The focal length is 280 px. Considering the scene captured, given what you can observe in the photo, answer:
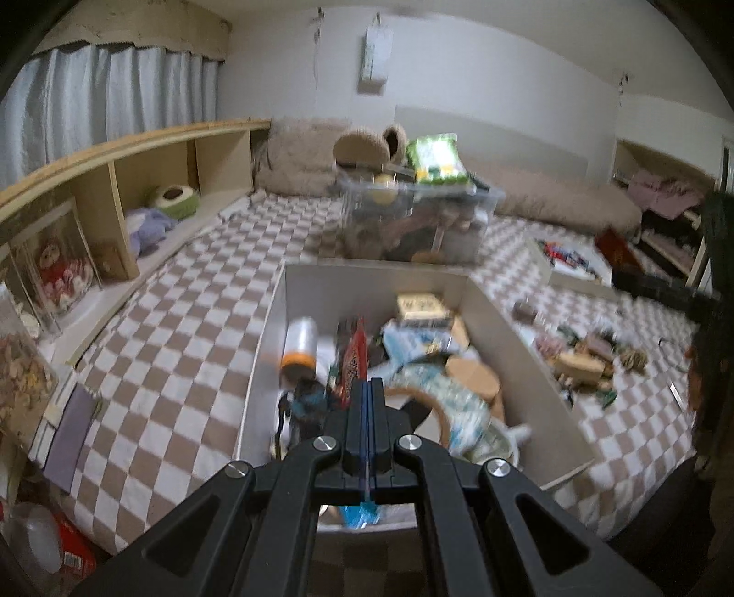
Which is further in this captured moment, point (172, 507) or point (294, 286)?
point (294, 286)

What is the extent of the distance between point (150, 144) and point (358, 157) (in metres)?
0.448

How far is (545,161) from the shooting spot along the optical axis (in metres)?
1.130

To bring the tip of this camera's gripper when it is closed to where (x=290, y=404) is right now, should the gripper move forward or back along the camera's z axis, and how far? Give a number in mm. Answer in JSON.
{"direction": "forward", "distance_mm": 100}

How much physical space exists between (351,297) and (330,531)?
0.307 m

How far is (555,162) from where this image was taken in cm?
112.2

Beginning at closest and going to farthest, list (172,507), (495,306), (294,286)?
(172,507)
(495,306)
(294,286)

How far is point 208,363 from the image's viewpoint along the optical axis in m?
0.331

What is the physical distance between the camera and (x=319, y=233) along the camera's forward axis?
725 millimetres

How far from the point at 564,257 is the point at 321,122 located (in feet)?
3.563

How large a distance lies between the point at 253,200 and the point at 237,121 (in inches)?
12.36

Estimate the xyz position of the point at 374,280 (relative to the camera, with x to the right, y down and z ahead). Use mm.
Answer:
(14, -46, 381)

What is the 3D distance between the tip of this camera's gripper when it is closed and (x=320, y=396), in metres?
0.146

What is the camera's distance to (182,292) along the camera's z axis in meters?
0.450

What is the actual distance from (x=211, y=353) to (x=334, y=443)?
0.338 m

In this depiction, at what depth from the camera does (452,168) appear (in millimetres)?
495

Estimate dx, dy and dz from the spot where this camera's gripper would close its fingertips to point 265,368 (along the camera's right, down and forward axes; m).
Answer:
(-0.088, 0.013, 0.108)

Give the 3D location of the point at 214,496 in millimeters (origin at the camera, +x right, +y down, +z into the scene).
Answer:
(-38, 46, 53)

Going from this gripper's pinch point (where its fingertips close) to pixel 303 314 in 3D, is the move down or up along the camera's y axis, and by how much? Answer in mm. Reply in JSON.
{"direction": "up", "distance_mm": 35}

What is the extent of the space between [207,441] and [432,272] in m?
0.355

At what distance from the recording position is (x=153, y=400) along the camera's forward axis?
265 millimetres

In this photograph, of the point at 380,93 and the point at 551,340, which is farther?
the point at 380,93

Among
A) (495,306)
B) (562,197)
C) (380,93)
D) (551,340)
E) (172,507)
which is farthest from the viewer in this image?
(380,93)

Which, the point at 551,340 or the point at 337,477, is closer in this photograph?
the point at 337,477

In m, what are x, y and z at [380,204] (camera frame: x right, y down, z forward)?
(0.032, -0.220, 0.529)

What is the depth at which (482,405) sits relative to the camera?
0.225m

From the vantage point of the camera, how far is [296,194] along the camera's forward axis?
0.959 m
